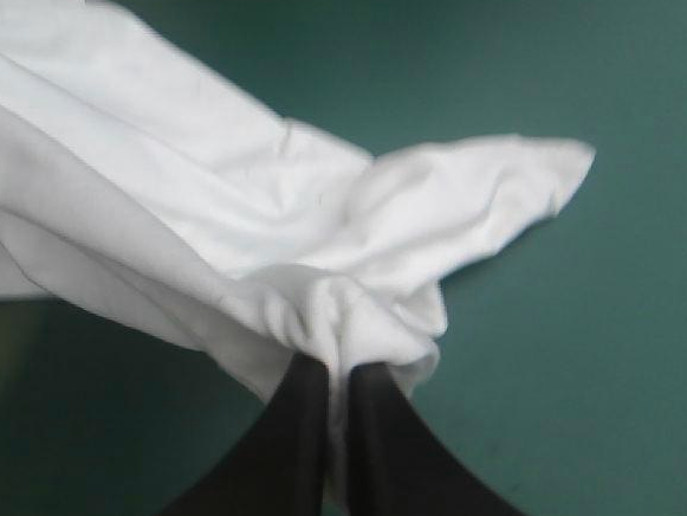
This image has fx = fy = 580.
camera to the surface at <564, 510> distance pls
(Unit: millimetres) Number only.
357

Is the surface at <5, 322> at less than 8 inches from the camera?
no

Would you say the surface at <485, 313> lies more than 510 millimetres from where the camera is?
no

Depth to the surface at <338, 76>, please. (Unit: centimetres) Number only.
41.6

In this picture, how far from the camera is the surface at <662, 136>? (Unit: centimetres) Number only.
40.6

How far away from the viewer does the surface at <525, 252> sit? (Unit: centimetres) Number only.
39.1

